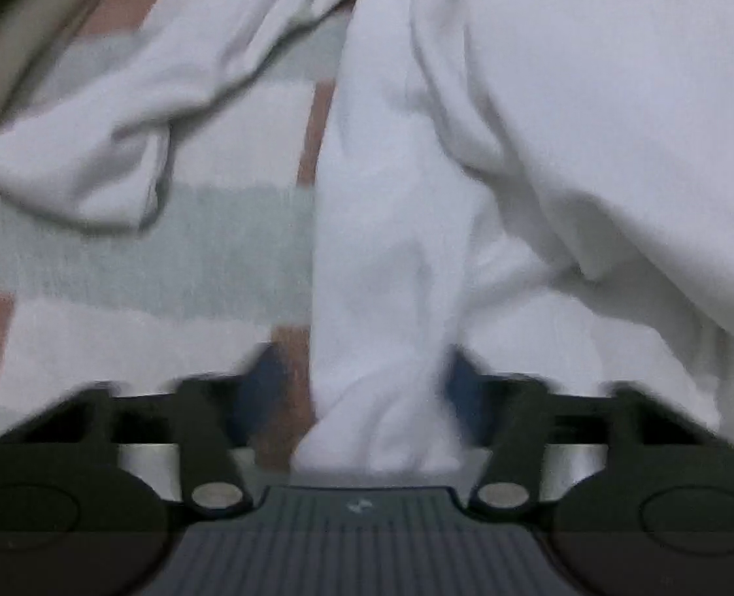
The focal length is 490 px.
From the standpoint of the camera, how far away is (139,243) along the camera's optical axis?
0.206m

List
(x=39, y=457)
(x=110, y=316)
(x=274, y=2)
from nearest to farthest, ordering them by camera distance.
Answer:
(x=39, y=457) → (x=110, y=316) → (x=274, y=2)

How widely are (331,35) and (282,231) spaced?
0.128 meters

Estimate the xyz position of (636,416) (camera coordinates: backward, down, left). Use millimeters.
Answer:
(-83, 24, -52)

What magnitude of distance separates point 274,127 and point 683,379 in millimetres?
219

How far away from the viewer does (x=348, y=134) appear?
7.99 inches

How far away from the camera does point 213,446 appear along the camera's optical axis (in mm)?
77

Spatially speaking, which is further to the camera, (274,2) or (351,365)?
(274,2)

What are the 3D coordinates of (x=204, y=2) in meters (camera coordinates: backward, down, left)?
(-0.270, -0.192, 0.108)

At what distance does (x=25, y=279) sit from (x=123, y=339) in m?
0.071

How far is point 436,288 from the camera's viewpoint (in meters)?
0.170

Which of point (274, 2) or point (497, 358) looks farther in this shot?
point (274, 2)

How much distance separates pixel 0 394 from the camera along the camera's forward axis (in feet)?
0.592

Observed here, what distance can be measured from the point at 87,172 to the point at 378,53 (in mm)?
147

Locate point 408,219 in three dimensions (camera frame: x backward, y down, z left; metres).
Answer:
(-0.180, -0.029, -0.016)

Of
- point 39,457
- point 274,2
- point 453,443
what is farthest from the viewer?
point 274,2

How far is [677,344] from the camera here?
0.174 metres

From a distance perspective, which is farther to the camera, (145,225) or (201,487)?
(145,225)

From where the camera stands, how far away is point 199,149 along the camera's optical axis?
22.4 cm

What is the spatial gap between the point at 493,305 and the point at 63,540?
0.529 ft

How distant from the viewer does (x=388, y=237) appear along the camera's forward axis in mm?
176

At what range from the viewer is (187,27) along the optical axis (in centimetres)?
25.6

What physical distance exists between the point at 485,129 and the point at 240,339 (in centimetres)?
13.0
